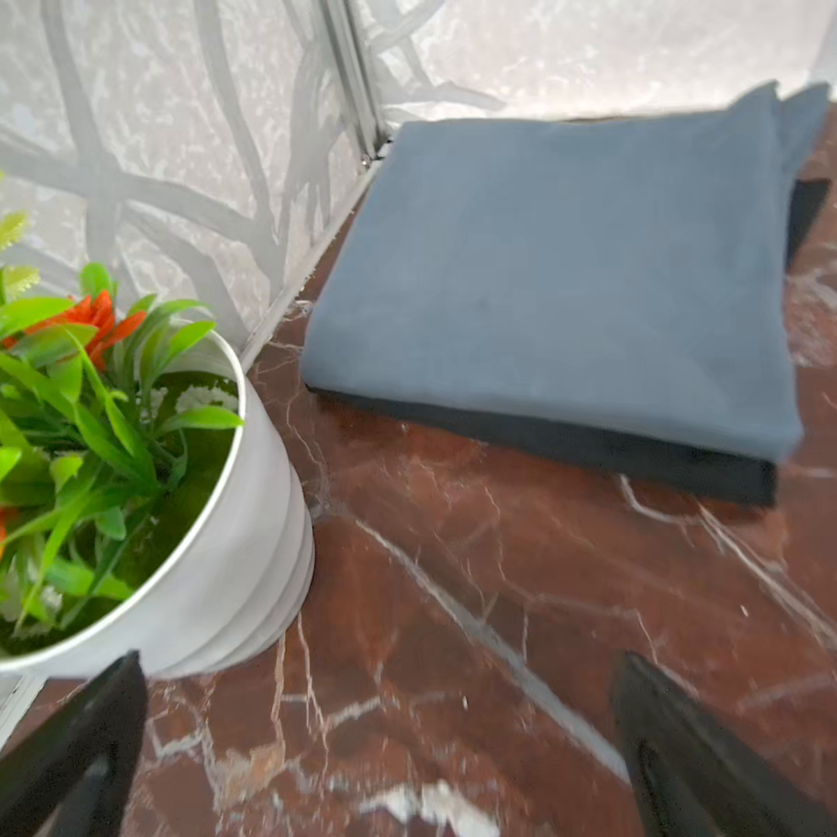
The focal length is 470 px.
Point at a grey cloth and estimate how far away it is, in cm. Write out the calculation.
Location: (558, 277)
Opposite edges: (348, 237), (783, 272)
Apparent span = sqrt((783 - 348)^2 + (272 - 237)^2) = 436 px
Physical span: about 22.7 cm
Distance from the camera = focal length * physical span / apparent span = 470 * 22.7 / 436 = 24.5 cm
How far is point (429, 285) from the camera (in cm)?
26.8
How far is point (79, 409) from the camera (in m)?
0.122
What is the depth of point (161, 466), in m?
0.164
